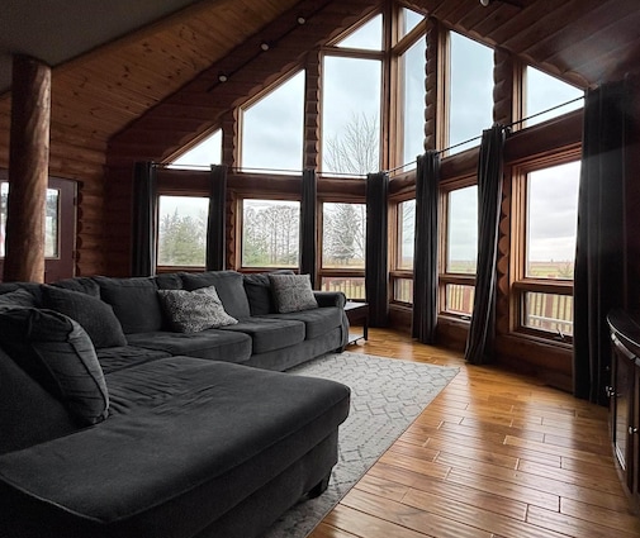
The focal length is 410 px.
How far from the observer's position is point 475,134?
4.65 metres

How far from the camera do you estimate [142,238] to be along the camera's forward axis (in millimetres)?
5943

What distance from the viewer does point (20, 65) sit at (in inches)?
120

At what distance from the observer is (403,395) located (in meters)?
3.08

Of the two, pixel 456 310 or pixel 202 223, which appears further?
pixel 202 223

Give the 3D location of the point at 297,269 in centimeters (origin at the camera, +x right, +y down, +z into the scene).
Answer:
(-33, -1, 617)

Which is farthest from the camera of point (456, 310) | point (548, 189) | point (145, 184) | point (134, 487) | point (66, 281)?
point (145, 184)

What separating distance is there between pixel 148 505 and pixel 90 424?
0.54 m

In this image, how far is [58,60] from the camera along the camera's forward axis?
3131 mm

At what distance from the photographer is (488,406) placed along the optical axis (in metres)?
2.88

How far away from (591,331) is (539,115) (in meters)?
1.93

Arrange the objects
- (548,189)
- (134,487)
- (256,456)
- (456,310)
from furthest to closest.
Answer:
(456,310), (548,189), (256,456), (134,487)

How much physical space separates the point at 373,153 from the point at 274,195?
5.28 ft

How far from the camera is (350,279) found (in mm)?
6269

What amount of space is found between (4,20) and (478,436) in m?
3.84

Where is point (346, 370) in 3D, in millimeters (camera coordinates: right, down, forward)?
(245, 905, 3730)

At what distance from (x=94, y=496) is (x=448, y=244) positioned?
4.69 metres

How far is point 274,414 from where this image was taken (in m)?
1.47

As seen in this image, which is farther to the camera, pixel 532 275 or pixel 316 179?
pixel 316 179

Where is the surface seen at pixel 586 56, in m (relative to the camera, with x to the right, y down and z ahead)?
(2.09, -1.67, 3.13)

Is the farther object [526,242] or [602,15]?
[526,242]

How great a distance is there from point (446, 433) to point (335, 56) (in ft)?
18.8

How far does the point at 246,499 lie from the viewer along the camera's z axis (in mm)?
1326
